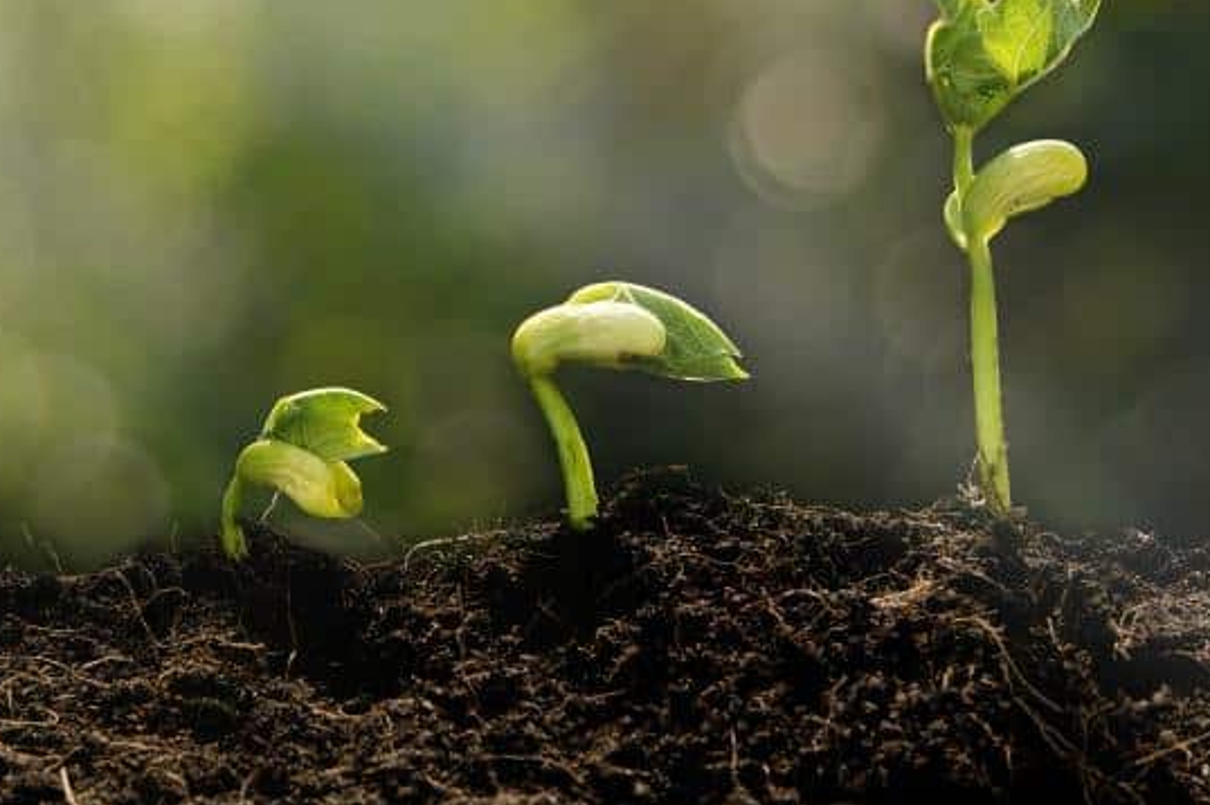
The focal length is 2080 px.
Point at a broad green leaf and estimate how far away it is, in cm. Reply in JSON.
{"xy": [997, 41], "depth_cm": 31.3}
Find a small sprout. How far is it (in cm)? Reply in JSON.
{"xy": [1015, 176], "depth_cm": 31.3}
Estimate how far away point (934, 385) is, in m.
0.40
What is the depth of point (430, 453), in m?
0.41
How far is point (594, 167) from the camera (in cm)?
41.4
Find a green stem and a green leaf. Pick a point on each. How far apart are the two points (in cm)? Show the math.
Green stem: pixel (986, 349), depth ≈ 32.5 cm
Green leaf: pixel (682, 340), depth ≈ 32.3 cm
Gap across the image ≈ 4.8 cm
Depth gap = 32.5 - 32.3 = 0.2 cm
Total distance = sqrt(gap across the image^2 + depth gap^2) = sqrt(4.8^2 + 0.2^2) = 4.8 cm
